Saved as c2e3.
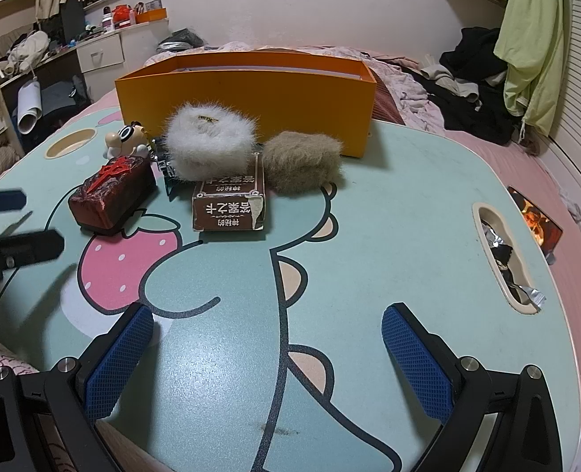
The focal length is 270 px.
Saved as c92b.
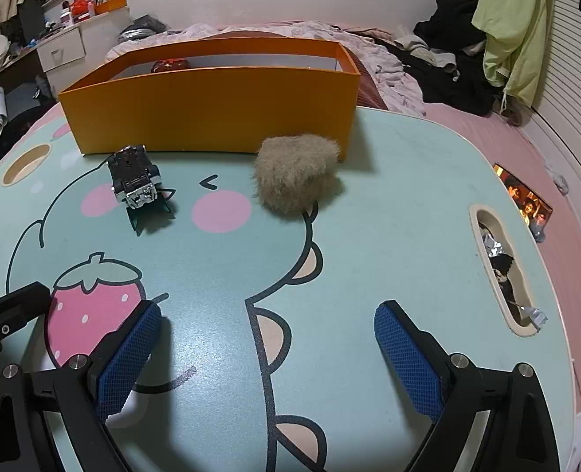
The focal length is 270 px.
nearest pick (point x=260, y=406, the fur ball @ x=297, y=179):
point x=260, y=406
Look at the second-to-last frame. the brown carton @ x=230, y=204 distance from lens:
13.8 centimeters
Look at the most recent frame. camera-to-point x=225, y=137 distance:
17.6 centimeters
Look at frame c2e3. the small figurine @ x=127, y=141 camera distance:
17.5 centimeters
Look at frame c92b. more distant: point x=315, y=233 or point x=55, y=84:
point x=55, y=84
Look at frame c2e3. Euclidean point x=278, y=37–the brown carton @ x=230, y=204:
138.0 centimeters
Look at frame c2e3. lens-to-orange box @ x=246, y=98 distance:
18.8 centimeters
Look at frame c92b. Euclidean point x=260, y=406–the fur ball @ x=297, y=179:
10.8 centimeters
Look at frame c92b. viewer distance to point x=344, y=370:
10.0 centimeters
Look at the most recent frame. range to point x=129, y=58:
21.7 centimeters
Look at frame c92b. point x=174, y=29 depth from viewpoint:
101.3 centimeters
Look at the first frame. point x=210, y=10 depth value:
101.8 centimeters
